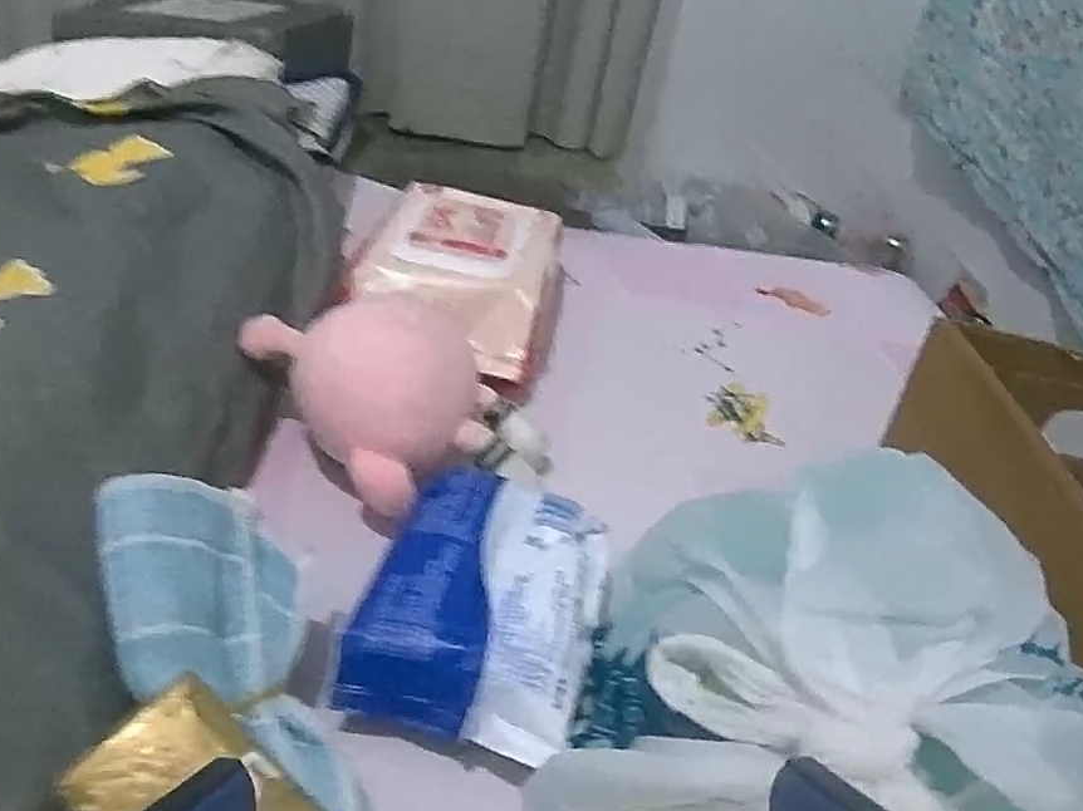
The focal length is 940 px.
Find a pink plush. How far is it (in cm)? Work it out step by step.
Location: (388, 391)
Endpoints: (309, 431), (452, 320)
Apparent size = √((452 - 309)² + (431 - 320)²) = 181 px
Real size ≈ 8.5 cm
Distance = focal length × real size / apparent size = 940 × 8.5 / 181 = 44.1 cm
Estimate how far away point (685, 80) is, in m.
1.999
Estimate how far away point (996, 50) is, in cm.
151.2
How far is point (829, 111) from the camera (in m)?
1.970
